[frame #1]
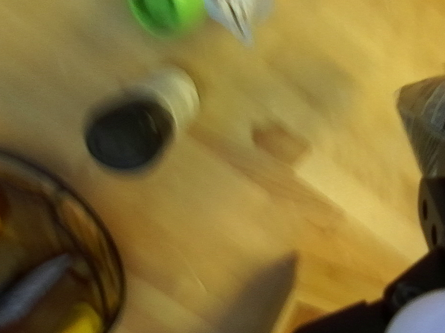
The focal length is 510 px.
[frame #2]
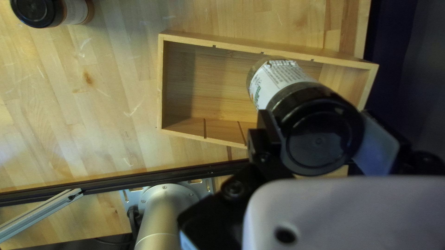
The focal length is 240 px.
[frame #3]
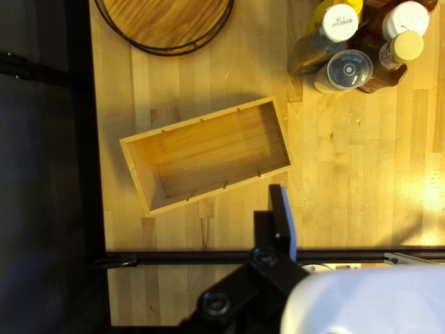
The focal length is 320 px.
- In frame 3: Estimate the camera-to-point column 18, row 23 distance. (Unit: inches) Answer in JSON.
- {"estimate_in": 26.2}
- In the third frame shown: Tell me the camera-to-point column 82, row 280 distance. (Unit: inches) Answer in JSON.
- {"estimate_in": 31.7}
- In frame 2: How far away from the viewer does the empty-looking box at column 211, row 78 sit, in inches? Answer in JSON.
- {"estimate_in": 15.9}
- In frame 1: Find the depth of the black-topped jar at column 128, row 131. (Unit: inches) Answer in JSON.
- {"estimate_in": 11.7}
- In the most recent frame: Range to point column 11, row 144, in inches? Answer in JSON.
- {"estimate_in": 24.6}
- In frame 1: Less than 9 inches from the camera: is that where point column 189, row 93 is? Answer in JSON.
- {"estimate": false}
